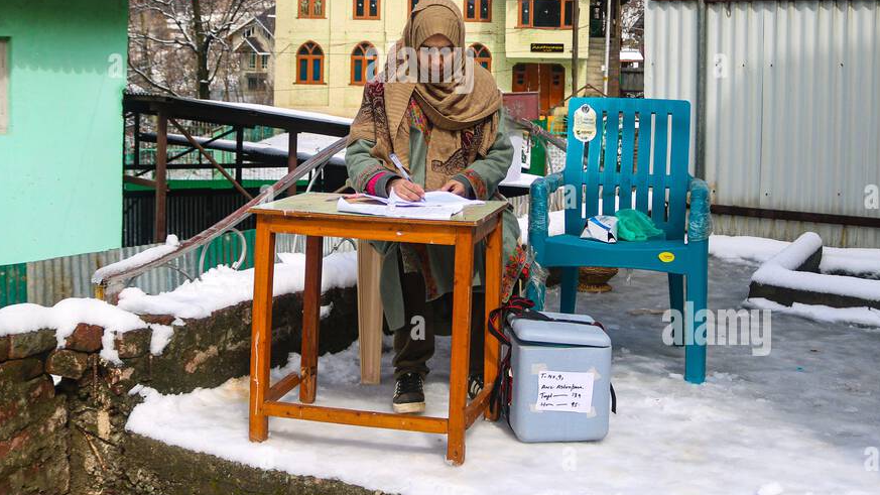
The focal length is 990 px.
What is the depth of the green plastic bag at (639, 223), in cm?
465.2
